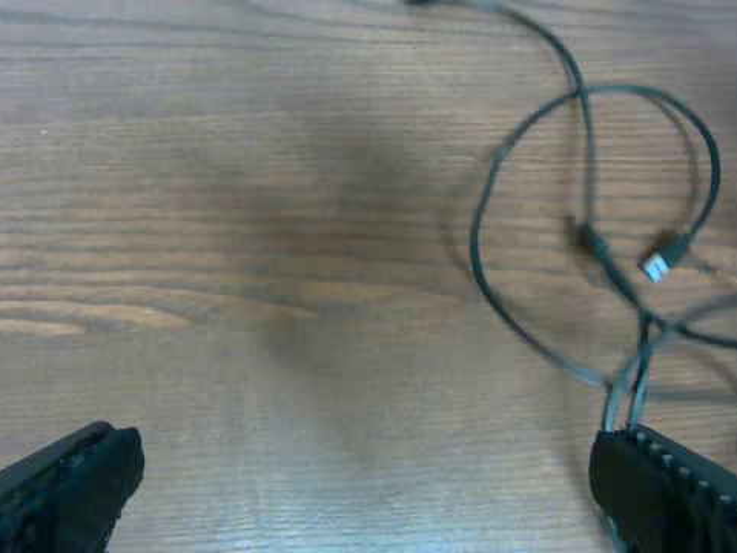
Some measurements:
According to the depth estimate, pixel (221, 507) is 0.264 m from the camera.
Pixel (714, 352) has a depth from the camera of 0.296 m.
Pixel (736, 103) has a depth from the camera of 0.348 m.
